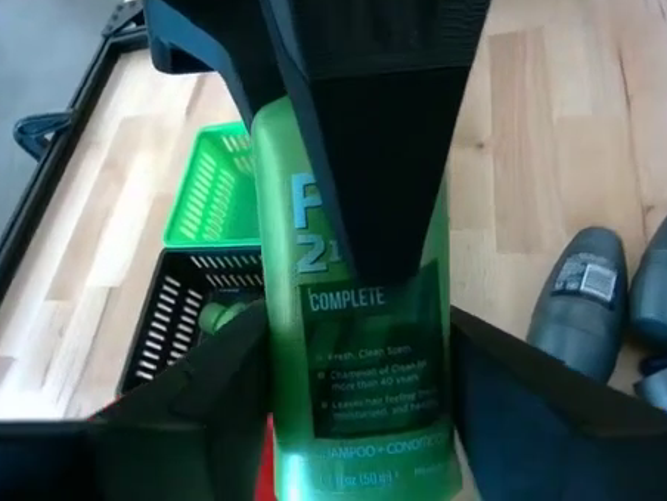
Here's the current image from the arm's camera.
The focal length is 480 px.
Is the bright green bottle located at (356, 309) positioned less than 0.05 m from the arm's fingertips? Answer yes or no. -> Yes.
